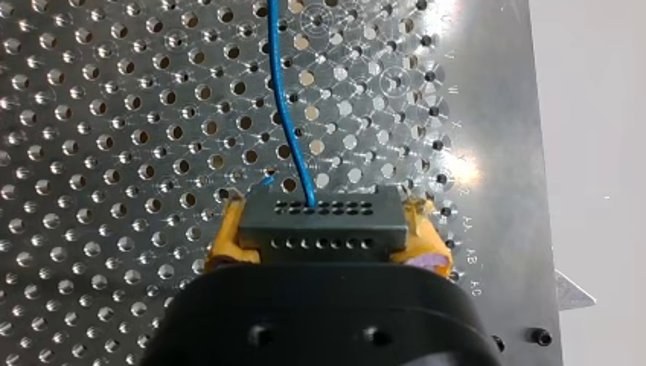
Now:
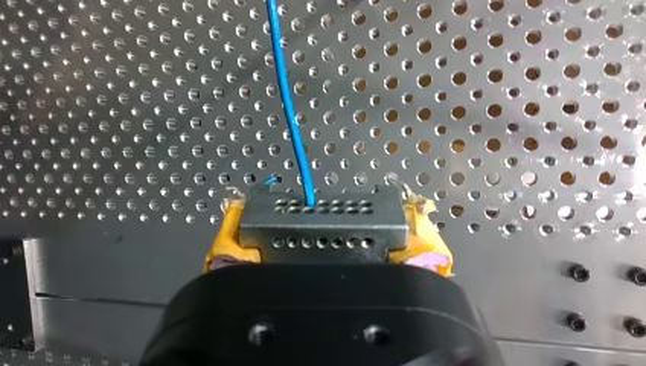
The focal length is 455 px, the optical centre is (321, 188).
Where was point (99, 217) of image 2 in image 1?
out of view
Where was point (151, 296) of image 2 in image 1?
out of view
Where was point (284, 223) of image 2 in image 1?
moved
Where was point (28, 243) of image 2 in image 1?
out of view
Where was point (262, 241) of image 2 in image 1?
moved
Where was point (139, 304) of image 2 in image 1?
out of view
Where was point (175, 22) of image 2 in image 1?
out of view
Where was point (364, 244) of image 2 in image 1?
moved
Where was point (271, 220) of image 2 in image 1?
moved
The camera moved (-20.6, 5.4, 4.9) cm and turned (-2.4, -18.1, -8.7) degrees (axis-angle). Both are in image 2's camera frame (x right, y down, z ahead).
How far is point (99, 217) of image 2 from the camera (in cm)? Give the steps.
Match in image 1: out of view, so can't triangulate
Estimated depth ~ 36.4 cm
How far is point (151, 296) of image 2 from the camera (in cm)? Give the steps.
Match in image 1: out of view, so can't triangulate
Estimated depth ~ 35.7 cm
